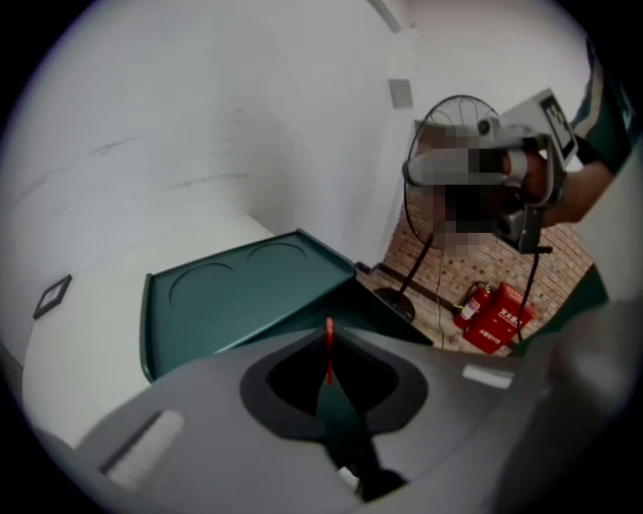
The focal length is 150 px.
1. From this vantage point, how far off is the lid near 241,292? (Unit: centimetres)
around 15.4 cm
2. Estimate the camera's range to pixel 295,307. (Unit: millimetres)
around 150 mm
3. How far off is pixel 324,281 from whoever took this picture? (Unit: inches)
around 7.3 in
